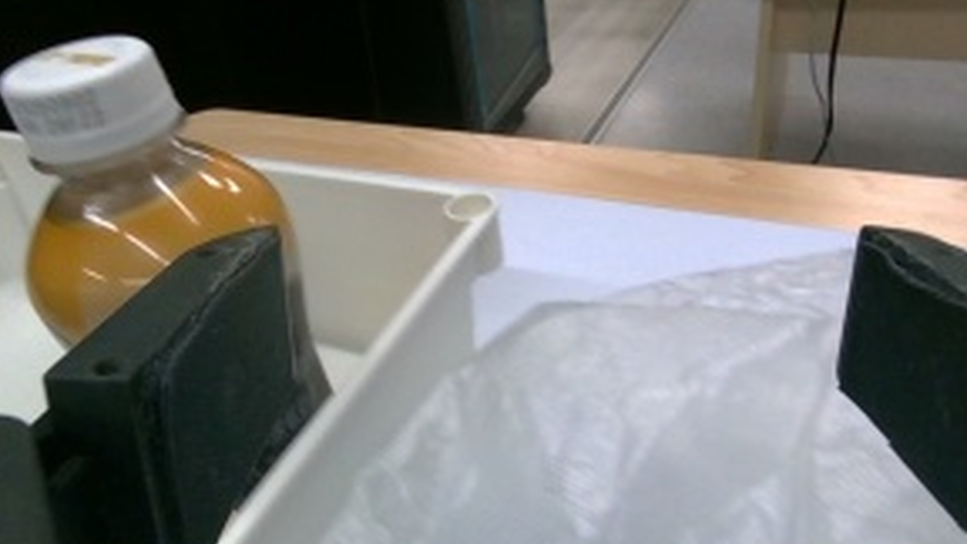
Along the camera's axes, how far is it from the cap at [85, 92] to the bottle at [152, 193] in each of left/right, up/down and forward/back? In centimetres, please. -> 0.6 cm right; 1.9 cm down; 1.5 cm forward.
Can you tell me if the cap at [85, 92] is narrow enough for a gripper that opens to 1 cm? -> No.
